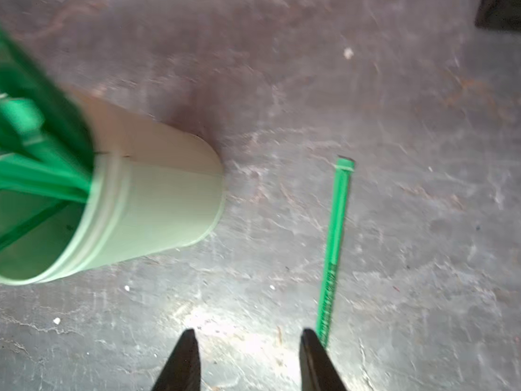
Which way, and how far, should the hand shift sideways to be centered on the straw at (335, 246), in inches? right 2.6 inches
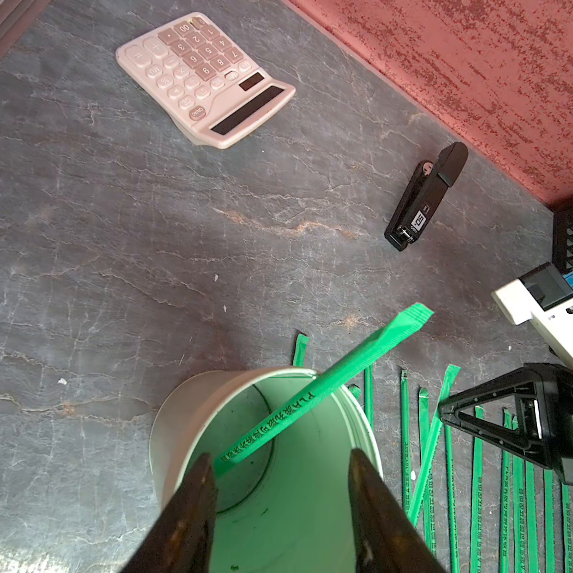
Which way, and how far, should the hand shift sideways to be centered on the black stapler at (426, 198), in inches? right 7.0 inches
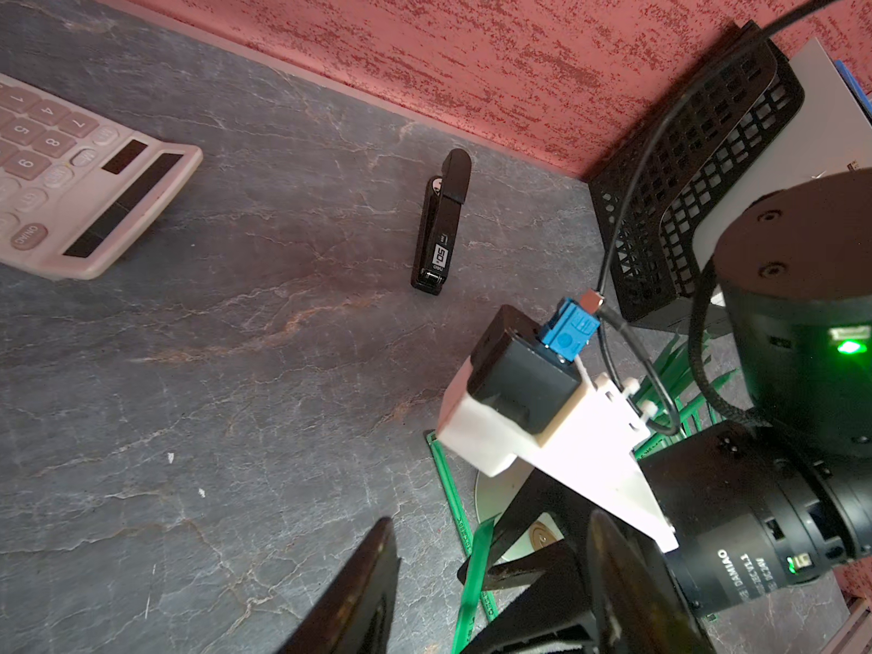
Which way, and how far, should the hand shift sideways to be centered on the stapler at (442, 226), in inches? left 1.9 inches
